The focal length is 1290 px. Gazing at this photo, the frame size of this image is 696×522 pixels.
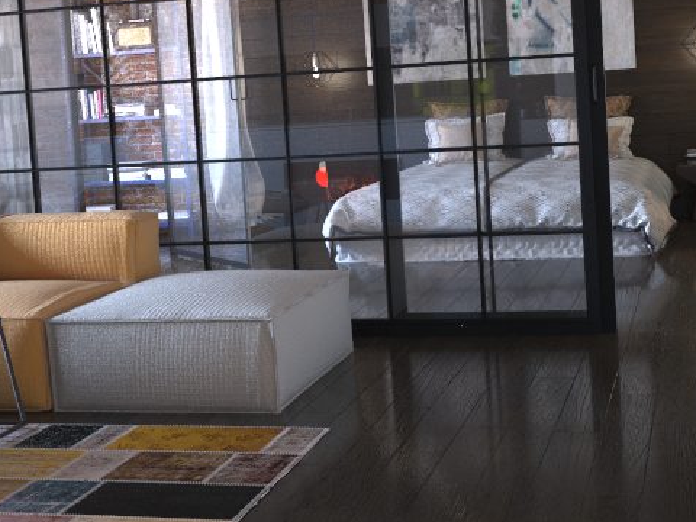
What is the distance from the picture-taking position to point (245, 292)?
15.7ft

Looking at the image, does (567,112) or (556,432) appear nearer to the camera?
(556,432)

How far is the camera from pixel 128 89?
592cm

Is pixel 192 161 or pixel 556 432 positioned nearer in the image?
pixel 556 432

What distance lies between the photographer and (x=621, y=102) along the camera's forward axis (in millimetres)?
9367

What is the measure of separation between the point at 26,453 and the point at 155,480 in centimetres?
61

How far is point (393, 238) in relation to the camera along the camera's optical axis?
5.67m

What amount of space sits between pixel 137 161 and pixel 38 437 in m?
1.89

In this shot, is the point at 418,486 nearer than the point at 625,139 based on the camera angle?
Yes

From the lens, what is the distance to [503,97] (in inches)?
215

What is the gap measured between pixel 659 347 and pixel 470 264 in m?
0.89

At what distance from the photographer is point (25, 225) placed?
5.56 metres

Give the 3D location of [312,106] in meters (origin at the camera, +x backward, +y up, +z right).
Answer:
(-5.69, 0.69, -0.16)

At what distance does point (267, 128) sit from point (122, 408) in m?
1.62

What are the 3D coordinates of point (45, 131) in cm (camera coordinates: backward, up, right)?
(-606, 62, -143)

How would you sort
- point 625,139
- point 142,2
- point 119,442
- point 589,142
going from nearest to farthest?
point 119,442 → point 589,142 → point 142,2 → point 625,139

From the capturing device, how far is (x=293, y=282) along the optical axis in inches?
199

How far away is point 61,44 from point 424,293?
6.75 ft

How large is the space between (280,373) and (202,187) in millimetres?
1594

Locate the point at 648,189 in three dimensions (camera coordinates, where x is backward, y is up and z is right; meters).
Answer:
(-7.79, 0.44, 1.82)

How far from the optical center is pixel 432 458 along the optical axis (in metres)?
3.89

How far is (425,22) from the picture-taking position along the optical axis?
217 inches

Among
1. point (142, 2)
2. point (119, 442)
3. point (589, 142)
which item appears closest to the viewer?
point (119, 442)
